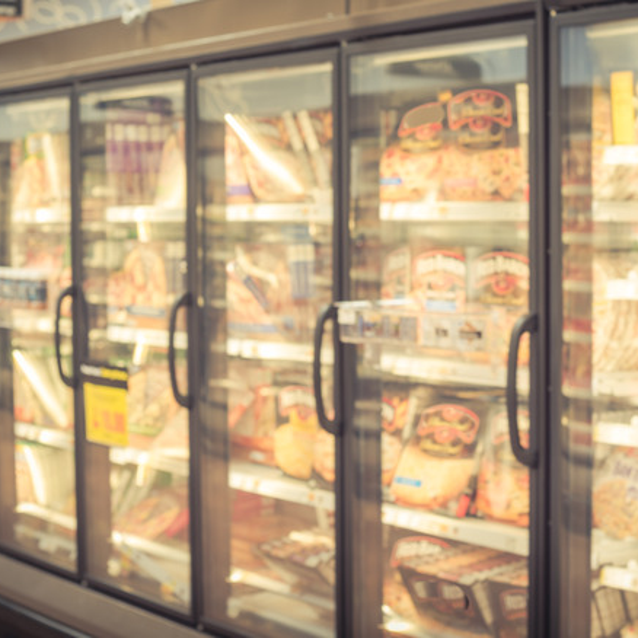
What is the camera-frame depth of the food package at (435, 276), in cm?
280.7
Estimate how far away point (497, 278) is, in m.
2.71
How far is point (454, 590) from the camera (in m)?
2.83
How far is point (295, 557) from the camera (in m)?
3.24
